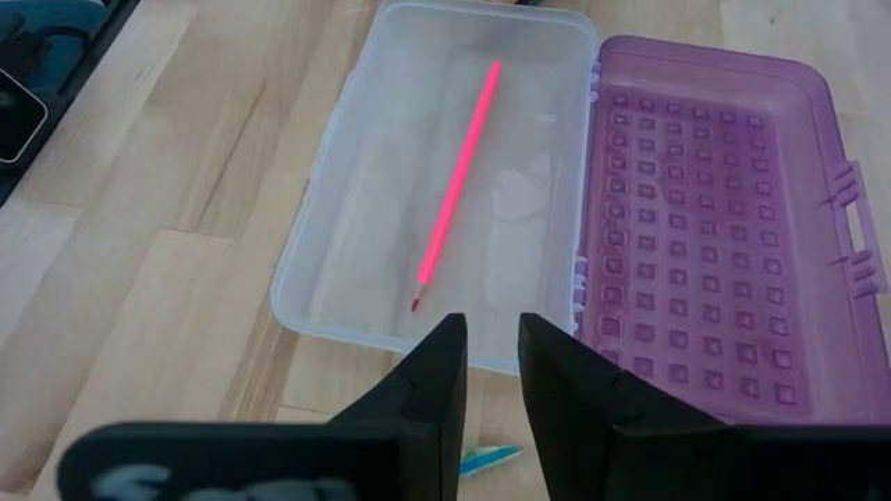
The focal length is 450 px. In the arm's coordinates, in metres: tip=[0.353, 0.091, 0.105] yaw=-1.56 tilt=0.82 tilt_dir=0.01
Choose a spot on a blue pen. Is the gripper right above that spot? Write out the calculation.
Blue pen: at (489, 459)
Spot straight below the gripper: (470, 400)
Gap right in the image ≈ 0.008 m
Gap up in the image ≈ -0.025 m
Image right, in the arm's axes = (cos(yaw), sin(yaw)) = (cos(-1.56), sin(-1.56)) = (0.011, -1.000)
Image up, in the arm's axes = (-sin(yaw), cos(yaw)) = (1.000, 0.011)
Move = gap right * image right + gap up * image up = 0.008 * (0.011, -1.000) + (-0.025) * (1.000, 0.011) = (-0.025, -0.008) m
New position = tip + move = (0.353, 0.091) + (-0.025, -0.008) = (0.328, 0.083) m
Length of the move = sqrt((-0.025)^2 + (-0.008)^2) = 0.026 m
Lined up (within 0.02 m)? 0.026 >= 0.02, so no
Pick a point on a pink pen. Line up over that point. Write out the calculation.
Pink pen: at (455, 191)
Spot straight below the gripper: (470, 400)
Gap right in the image ≈ -0.006 m
Gap up in the image ≈ 0.114 m
Image right, in the arm's axes = (cos(yaw), sin(yaw)) = (cos(-1.56), sin(-1.56)) = (0.011, -1.000)
Image up, in the arm's axes = (-sin(yaw), cos(yaw)) = (1.000, 0.011)
Move = gap right * image right + gap up * image up = -0.006 * (0.011, -1.000) + 0.114 * (1.000, 0.011) = (0.114, 0.007) m
New position = tip + move = (0.353, 0.091) + (0.114, 0.007) = (0.467, 0.098) m
Length of the move = sqrt(0.114^2 + 0.007^2) = 0.114 m
Lined up before the move (within 0.02 m)? 0.114 >= 0.02, so no
